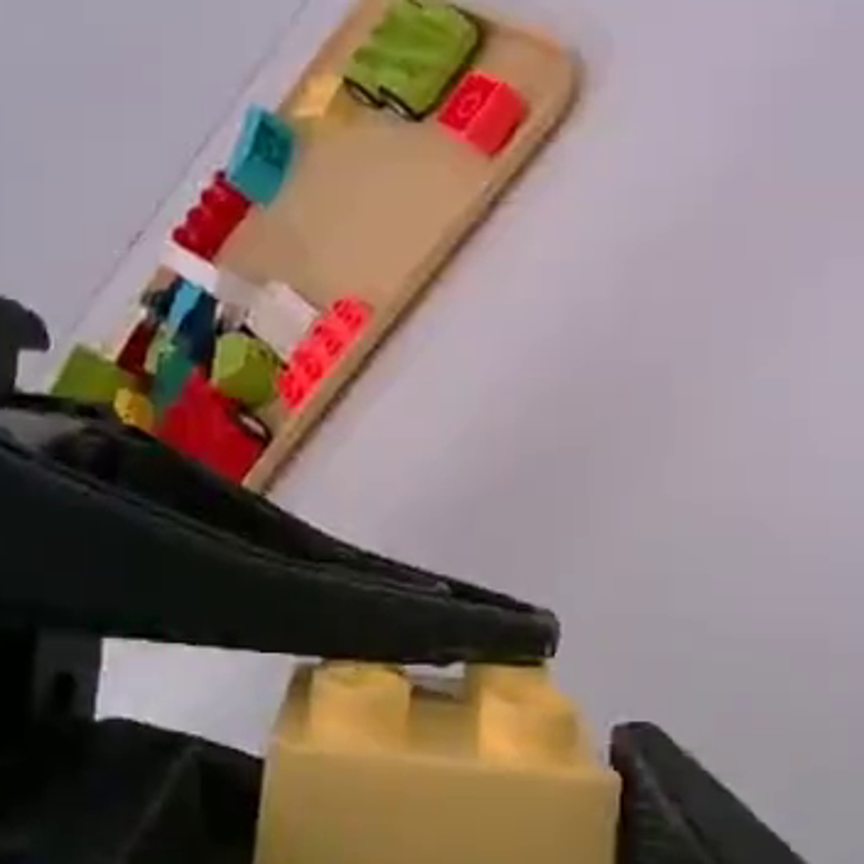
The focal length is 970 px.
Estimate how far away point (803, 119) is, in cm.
35.2
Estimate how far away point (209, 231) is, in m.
0.65
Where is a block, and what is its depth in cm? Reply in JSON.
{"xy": [438, 821], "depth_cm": 8.6}
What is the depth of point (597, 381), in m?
0.37
